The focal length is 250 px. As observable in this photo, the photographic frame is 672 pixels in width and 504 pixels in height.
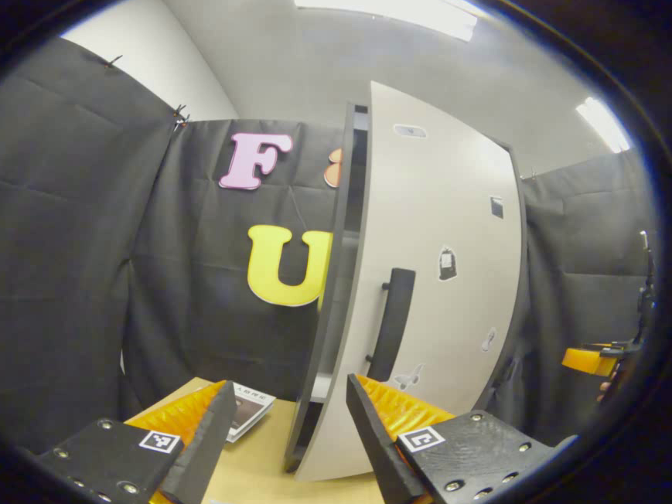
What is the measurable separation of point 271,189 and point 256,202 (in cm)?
9.2

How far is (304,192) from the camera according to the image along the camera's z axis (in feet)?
3.342

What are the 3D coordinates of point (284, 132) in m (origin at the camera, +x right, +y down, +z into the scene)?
(-0.229, -0.682, 1.085)

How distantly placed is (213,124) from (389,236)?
4.021ft

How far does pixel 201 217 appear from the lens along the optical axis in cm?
93.3

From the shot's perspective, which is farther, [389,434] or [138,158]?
[138,158]

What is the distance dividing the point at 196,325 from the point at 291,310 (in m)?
0.415

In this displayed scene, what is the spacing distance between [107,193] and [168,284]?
0.541 meters

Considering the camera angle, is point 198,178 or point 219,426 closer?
point 219,426

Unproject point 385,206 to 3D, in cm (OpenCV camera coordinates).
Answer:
(7.4, -7.5, 35.5)

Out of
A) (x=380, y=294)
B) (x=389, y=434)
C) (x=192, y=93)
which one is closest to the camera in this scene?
(x=389, y=434)

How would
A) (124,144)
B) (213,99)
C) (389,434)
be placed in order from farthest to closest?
(213,99) > (124,144) > (389,434)

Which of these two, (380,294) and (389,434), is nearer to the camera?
(389,434)

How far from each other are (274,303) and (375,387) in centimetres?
81.7

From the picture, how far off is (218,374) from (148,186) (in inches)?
41.79

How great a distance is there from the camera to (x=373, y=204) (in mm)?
351

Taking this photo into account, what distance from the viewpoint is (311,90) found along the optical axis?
6.987 ft

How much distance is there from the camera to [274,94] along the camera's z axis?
7.305ft

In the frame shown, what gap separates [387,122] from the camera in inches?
15.17

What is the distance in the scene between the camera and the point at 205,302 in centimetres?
87.1

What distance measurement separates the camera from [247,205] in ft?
3.196

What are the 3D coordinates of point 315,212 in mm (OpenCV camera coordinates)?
(-79, -182, 1001)

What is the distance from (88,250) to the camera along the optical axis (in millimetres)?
588
